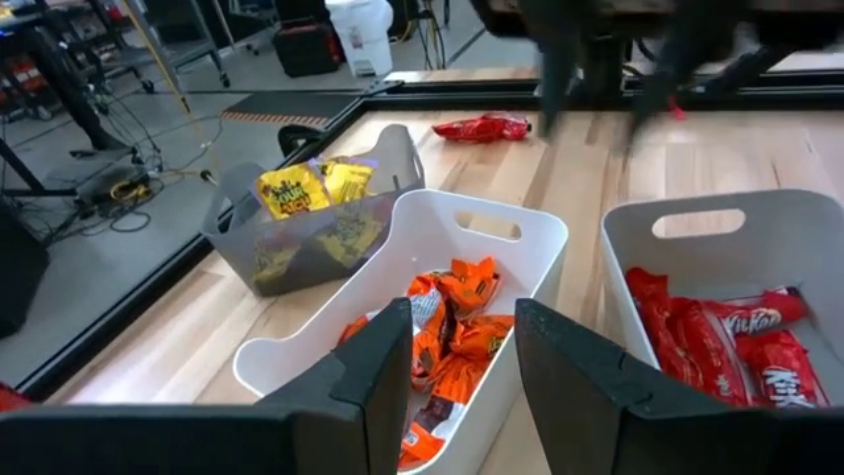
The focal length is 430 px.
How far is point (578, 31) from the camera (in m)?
0.23
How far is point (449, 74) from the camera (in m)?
0.77
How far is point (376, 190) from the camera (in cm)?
48.7
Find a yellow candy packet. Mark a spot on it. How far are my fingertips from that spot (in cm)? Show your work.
Where the fingertips would meet: at (465, 316), depth ≈ 11.0 cm
Yellow candy packet: at (292, 193), depth ≈ 40.8 cm
Forward = object depth - fingertip depth = 40.8 - 11.0 = 29.8 cm
Right of the fingertips ≈ -13.8 cm
Down from the fingertips ≈ -6.5 cm
Total distance = √(forward² + right² + down²) = √(29.8² + (-13.8)² + (-6.5)²) = 33.5 cm
